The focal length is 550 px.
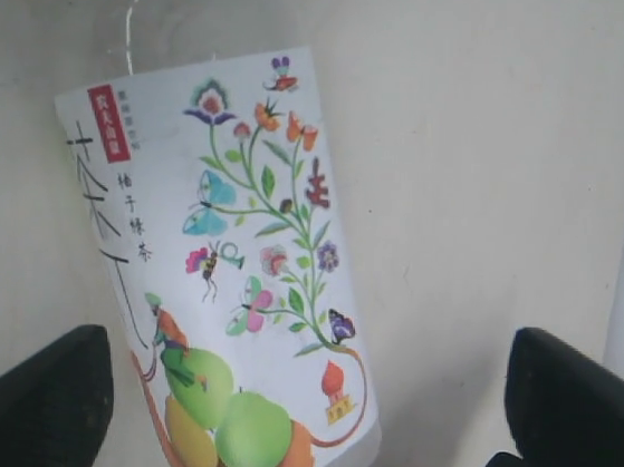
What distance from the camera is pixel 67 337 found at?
109mm

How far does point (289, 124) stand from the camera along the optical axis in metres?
0.14

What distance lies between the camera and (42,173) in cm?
15.9

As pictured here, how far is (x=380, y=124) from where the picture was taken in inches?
9.18

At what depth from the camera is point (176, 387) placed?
5.46 inches

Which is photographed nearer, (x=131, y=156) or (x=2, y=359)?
(x=131, y=156)

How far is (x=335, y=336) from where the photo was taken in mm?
151

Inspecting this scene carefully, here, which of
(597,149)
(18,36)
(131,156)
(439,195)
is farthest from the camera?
(597,149)

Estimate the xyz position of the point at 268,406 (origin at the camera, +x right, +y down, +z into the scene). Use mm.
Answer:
(-11, 43, 140)

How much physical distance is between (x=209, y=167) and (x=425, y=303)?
0.17 meters

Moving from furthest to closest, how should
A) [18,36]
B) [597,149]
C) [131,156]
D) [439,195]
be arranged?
[597,149] > [439,195] > [18,36] > [131,156]

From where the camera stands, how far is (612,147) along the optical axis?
1.143 feet

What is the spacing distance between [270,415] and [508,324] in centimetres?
20.2

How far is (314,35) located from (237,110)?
0.10m

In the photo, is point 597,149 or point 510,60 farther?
point 597,149

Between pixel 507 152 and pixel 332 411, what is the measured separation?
189 mm

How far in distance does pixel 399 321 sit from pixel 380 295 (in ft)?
0.06

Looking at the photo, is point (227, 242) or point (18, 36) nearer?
point (227, 242)

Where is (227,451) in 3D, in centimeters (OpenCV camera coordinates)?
(-2.1, 5.5, 14.0)

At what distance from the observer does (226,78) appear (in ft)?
0.40

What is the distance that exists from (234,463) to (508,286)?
0.20 metres

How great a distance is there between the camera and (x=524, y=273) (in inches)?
12.13

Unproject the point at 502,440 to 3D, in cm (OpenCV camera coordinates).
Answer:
(10.7, 11.6, 31.5)
